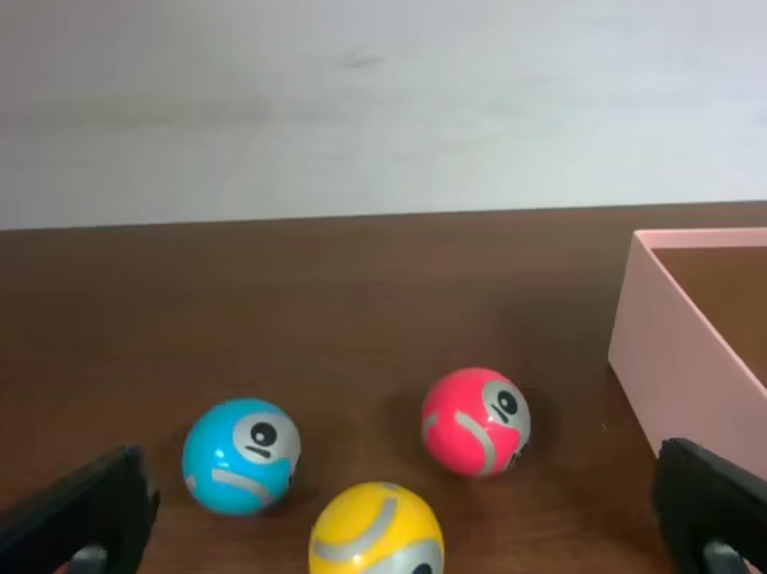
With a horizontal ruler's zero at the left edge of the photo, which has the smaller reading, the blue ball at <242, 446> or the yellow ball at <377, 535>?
the blue ball
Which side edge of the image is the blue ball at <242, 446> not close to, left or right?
right
